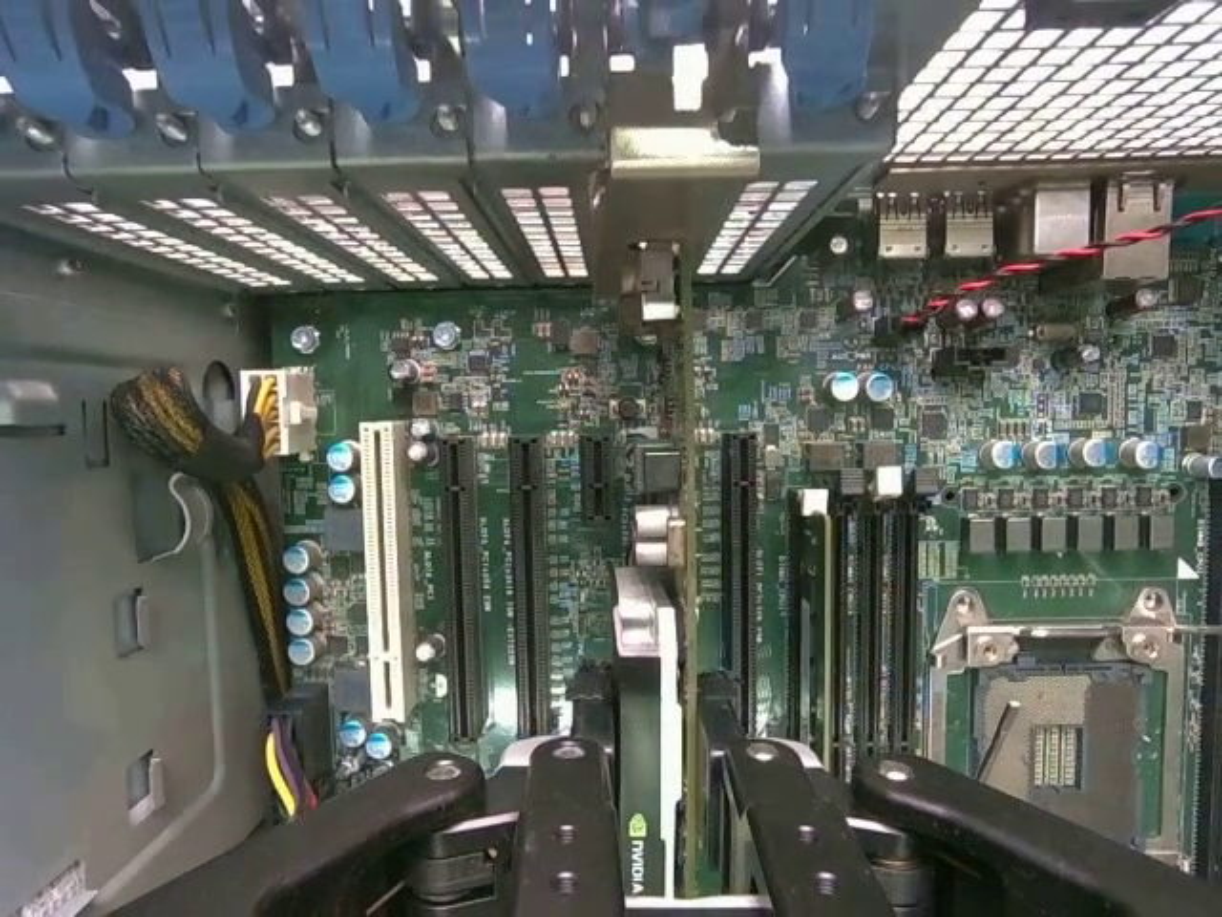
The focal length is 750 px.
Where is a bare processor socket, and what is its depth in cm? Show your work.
Location: (1060, 726)
Edges: (931, 712), (1184, 723)
Size in pixels = sqrt((1184 - 931)^2 + (723 - 712)^2) = 253 px
True size: about 7.6 cm
Distance = focal length * true size / size in pixels = 750 * 7.6 / 253 = 22.5 cm
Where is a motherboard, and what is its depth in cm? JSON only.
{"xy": [514, 384], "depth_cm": 22.0}
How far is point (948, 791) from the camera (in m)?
0.10
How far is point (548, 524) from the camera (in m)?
0.22
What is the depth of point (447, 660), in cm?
22.2
